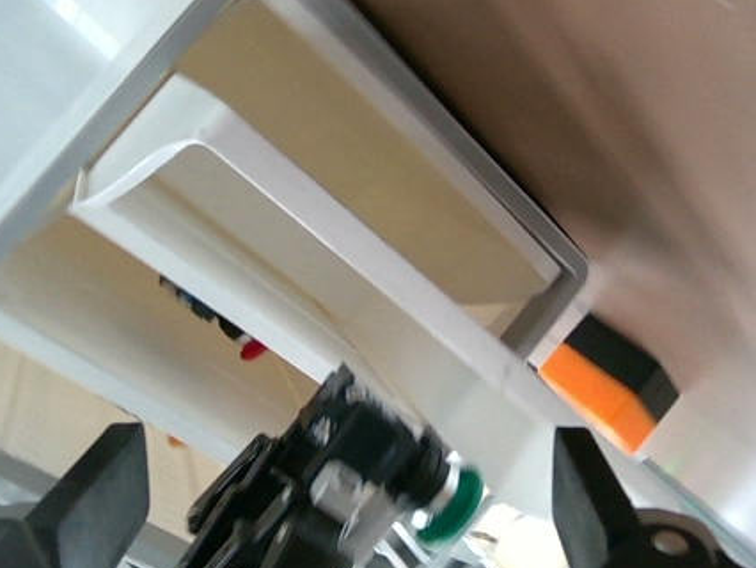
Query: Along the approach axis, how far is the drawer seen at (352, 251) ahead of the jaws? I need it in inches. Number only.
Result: 3.1
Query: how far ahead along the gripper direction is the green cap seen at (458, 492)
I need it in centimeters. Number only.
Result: 8.9
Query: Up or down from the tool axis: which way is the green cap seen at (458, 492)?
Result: down
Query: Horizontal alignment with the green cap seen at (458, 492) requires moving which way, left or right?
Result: right
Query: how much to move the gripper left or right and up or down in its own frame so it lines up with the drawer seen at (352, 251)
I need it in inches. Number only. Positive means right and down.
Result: (-0.1, -1.5)
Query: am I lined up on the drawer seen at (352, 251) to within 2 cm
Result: No.
